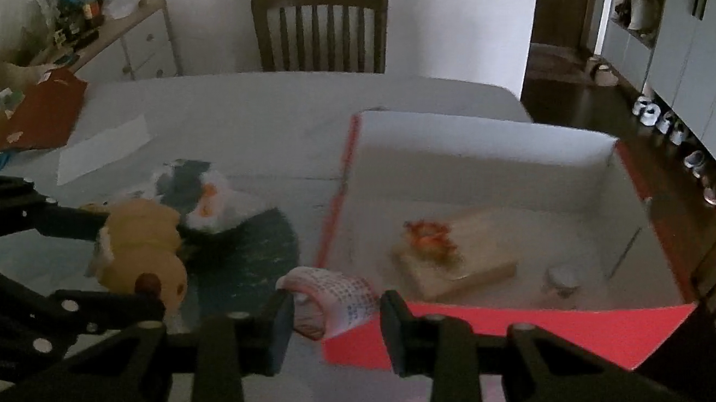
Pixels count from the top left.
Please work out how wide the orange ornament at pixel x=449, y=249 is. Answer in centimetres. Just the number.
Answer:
4.0
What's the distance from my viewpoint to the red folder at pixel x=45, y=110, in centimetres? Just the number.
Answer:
62.5
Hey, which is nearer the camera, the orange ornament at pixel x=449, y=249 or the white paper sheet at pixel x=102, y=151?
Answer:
orange ornament
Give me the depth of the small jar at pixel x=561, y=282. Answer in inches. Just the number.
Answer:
13.5
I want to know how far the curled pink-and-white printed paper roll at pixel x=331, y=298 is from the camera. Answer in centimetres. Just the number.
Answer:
14.6
